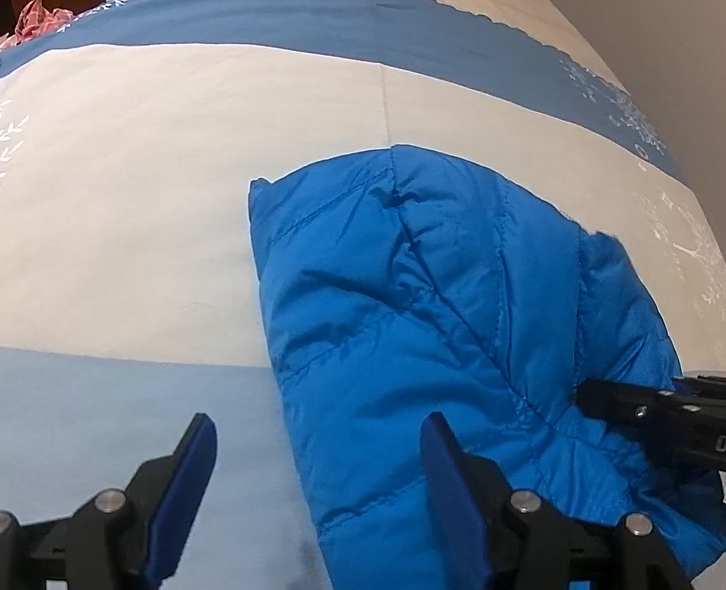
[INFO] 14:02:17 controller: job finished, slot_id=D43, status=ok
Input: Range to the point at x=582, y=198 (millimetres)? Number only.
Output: 388
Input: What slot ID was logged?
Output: D43
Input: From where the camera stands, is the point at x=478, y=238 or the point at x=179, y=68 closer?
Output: point at x=478, y=238
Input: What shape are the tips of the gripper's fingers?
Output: Narrow and tapered.
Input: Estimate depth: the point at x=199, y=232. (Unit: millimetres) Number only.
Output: 253
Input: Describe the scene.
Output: A bright blue quilted fabric item lies on a cloth with wide cream and blue bands and white leafy patterns. Black gripper parts with dark blue pads reach in from the bottom, and another black gripper part is at the right edge. A plain greyish surface shows in the upper right, and some reddish-pink fabric is in the top left corner.
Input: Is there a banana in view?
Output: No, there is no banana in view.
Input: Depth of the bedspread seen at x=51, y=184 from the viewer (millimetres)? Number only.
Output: 239
